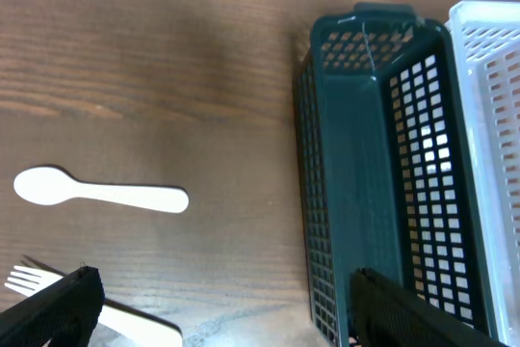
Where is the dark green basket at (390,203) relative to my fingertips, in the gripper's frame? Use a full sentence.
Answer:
The gripper should go 7.0 inches right, 4.0 inches down and 8.4 inches forward.
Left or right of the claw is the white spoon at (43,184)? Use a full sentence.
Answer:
The white spoon at (43,184) is positioned to the gripper's left.
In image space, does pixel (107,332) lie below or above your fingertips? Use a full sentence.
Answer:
Pixel (107,332) appears below the fingertips in the photo.
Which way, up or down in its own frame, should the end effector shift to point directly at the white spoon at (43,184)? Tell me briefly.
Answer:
The gripper should go down.
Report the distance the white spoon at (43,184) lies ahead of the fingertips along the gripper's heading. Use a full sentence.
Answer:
Moving straight along its axis, the tool tip reaches the level of the white spoon at (43,184) after 7.3 inches.
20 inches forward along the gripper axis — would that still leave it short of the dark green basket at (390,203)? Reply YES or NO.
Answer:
NO.
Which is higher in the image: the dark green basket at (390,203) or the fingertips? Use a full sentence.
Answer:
In the image, the dark green basket at (390,203) appears higher than the fingertips.
